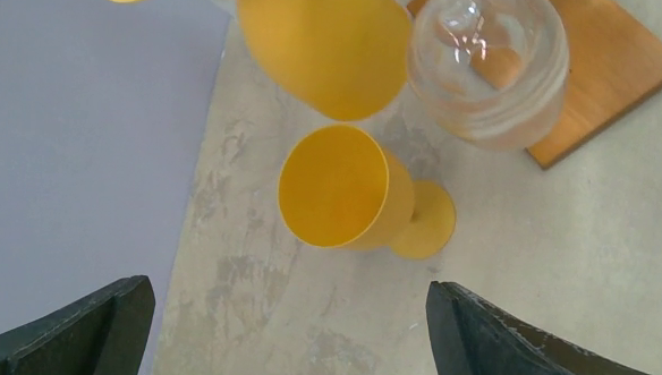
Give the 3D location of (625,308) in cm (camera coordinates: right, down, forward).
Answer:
(21.9, 9.1, 36.3)

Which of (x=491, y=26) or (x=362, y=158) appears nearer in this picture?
(x=491, y=26)

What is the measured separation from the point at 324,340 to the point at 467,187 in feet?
0.666

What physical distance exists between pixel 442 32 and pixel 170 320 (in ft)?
1.679

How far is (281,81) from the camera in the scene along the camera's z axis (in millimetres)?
269

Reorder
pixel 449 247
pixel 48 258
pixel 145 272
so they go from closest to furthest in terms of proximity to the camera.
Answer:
1. pixel 449 247
2. pixel 48 258
3. pixel 145 272

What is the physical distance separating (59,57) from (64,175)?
0.116 m

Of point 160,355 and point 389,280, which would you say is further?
point 160,355

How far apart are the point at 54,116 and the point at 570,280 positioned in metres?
0.491

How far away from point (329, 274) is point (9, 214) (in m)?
0.312

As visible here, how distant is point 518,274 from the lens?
0.404 m

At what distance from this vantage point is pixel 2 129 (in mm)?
436

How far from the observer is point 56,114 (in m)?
0.475

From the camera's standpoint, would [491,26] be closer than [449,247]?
Yes

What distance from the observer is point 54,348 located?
0.295 feet

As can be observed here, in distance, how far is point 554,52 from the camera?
0.204 m

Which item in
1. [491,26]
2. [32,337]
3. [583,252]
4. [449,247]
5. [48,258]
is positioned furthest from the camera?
[48,258]

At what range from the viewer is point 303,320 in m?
0.496

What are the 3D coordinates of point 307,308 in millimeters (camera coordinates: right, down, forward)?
(-24, 125, 496)

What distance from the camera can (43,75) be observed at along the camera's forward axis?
18.17 inches

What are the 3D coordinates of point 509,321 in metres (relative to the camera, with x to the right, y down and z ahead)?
(0.039, 0.029, 0.107)

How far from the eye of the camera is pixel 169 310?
23.34 inches

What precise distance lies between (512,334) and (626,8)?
412mm
